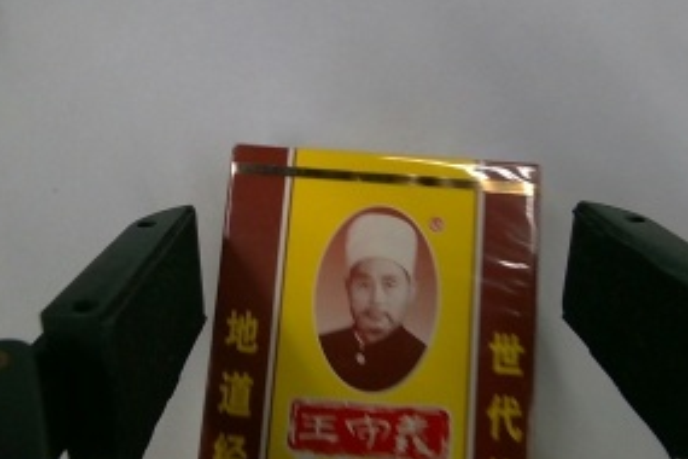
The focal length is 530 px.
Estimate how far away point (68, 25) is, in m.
0.132
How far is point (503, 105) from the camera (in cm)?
12.5
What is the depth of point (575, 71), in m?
0.125
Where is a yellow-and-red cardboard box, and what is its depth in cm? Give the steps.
Location: (307, 428)
Opposite edges: (215, 315), (531, 333)
Size in pixels = sqrt((531 - 215)^2 + (333 - 315)^2) = 317 px
Physical size: about 5.7 cm
Depth = focal length * physical size / size in pixels = 530 * 5.7 / 317 = 9.5 cm
